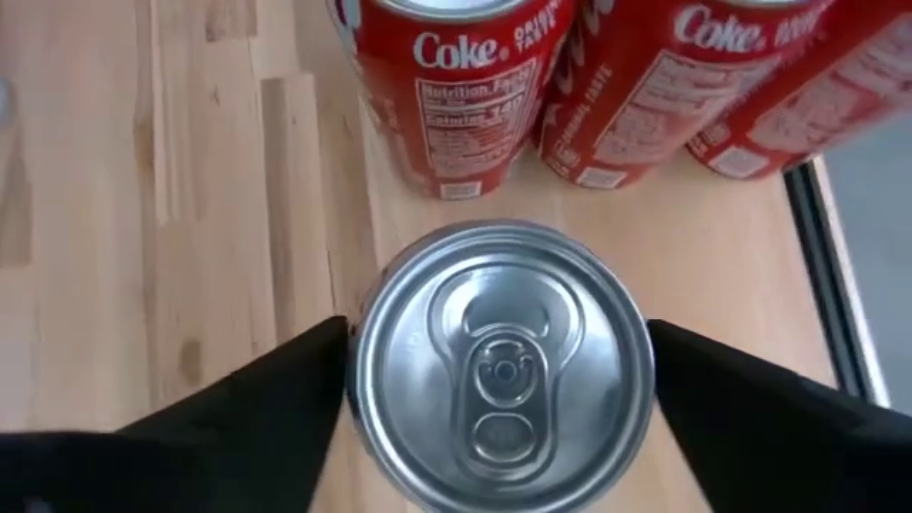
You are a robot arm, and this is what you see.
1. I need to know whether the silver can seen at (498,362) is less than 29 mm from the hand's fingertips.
yes
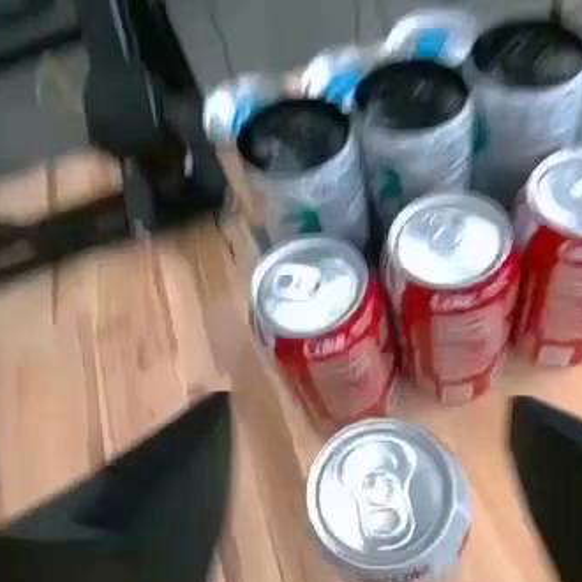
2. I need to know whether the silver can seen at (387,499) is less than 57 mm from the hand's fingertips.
no
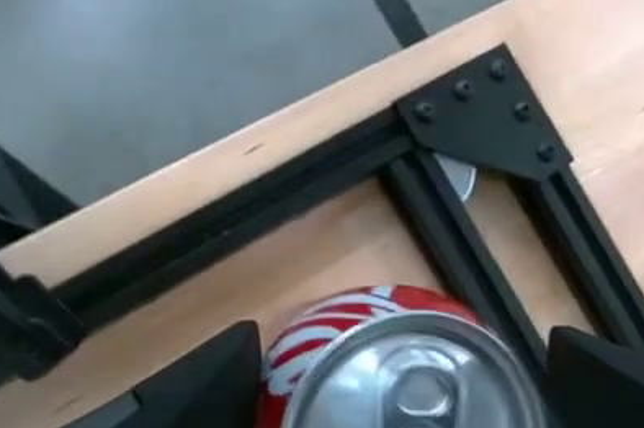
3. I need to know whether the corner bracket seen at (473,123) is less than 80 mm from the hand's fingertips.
no
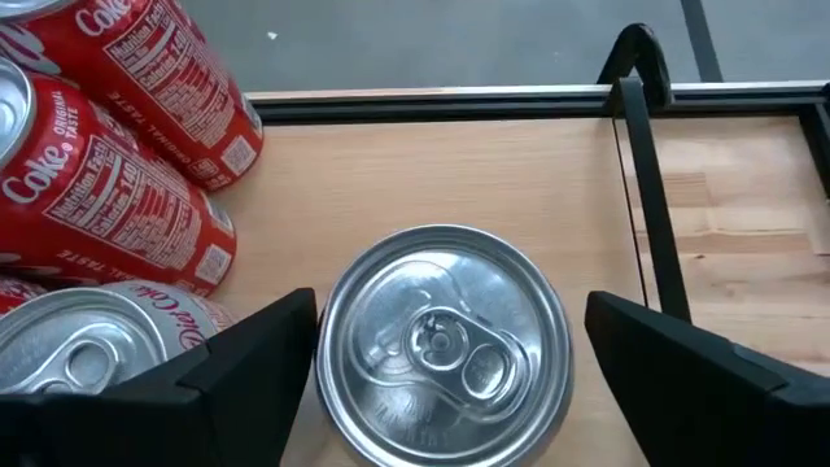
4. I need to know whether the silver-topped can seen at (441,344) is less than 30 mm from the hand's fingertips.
yes
